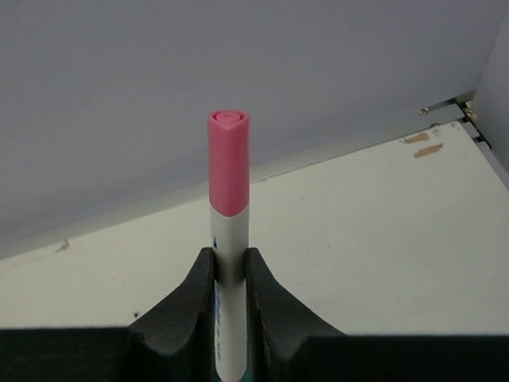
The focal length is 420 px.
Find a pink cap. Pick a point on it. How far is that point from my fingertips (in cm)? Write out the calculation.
Where the fingertips would meet: pixel (231, 250), depth ≈ 14.9 cm
Pink cap: pixel (228, 126), depth ≈ 11.8 cm
Forward = object depth - fingertip depth = 11.8 - 14.9 = -3.1 cm
Right of the fingertips ≈ -0.1 cm
Down from the fingertips ≈ -3.8 cm
Straight-line distance = sqrt(forward^2 + right^2 + down^2) = sqrt((-3.1)^2 + (-0.1)^2 + (-3.8)^2) = 4.9 cm
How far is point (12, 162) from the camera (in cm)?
39.8
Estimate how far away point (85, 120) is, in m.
0.377
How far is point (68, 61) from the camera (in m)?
0.327
